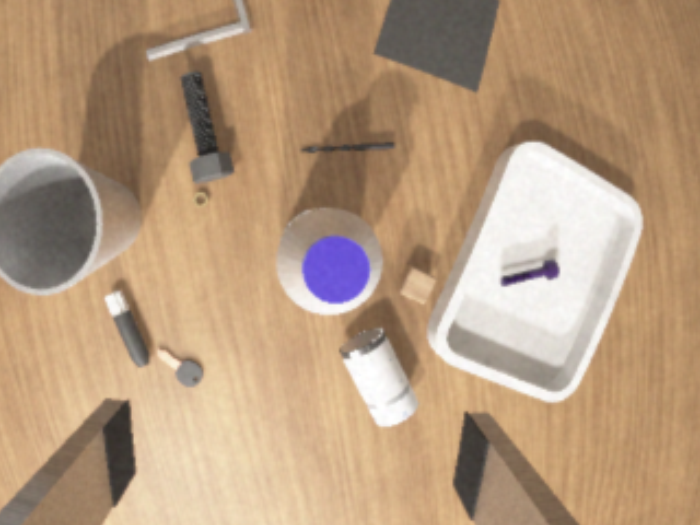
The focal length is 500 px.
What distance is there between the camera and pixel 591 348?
350 millimetres

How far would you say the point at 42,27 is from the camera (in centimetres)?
29.6

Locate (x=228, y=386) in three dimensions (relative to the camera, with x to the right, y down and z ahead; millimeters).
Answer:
(-86, 90, 343)

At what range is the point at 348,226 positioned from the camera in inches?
9.56

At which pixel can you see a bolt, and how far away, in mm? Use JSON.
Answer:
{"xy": [204, 134], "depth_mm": 305}

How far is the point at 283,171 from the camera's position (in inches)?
13.05

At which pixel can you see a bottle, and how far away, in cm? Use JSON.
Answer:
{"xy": [329, 261], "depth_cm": 21.7}

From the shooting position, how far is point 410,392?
1.091 ft

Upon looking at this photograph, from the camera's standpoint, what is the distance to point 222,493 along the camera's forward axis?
0.352 meters

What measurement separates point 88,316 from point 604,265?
0.400 metres

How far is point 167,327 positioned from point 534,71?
0.335 metres

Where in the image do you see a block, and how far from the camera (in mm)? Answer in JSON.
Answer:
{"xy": [414, 283], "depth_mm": 331}

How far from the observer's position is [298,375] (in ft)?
1.142

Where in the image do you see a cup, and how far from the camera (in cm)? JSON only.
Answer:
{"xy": [53, 222], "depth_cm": 28.5}

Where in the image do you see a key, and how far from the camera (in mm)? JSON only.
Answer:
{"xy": [182, 368], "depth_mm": 334}

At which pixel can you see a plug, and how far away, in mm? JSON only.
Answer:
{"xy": [127, 329], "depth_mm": 316}

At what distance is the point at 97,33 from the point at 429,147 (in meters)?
0.260

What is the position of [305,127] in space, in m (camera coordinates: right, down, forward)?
(-0.030, -0.092, 0.330)

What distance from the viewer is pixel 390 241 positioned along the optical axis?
346 millimetres
